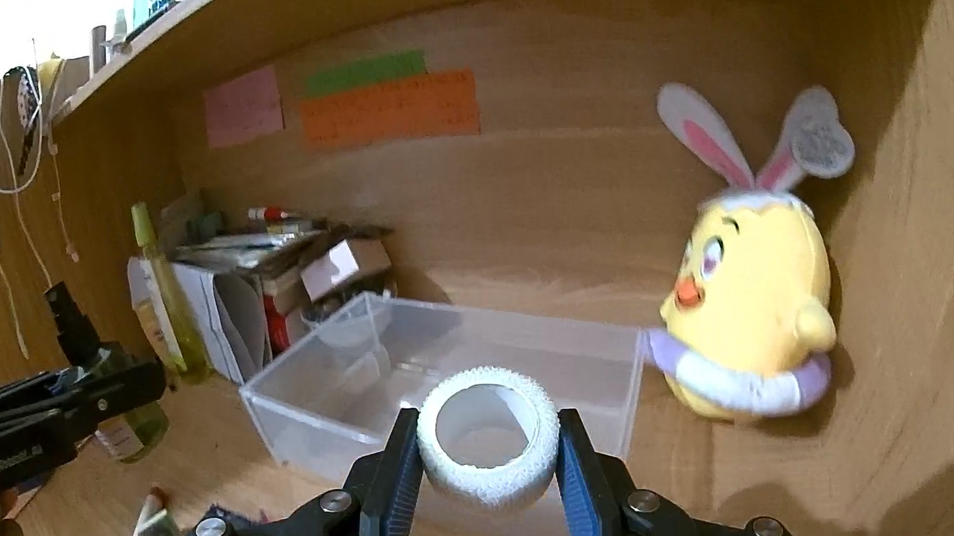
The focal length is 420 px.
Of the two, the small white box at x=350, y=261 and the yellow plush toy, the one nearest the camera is the yellow plush toy.
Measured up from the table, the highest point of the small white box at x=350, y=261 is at 11.4 cm.
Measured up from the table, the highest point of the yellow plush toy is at 23.8 cm.
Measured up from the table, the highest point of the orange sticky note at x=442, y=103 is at 26.1 cm.
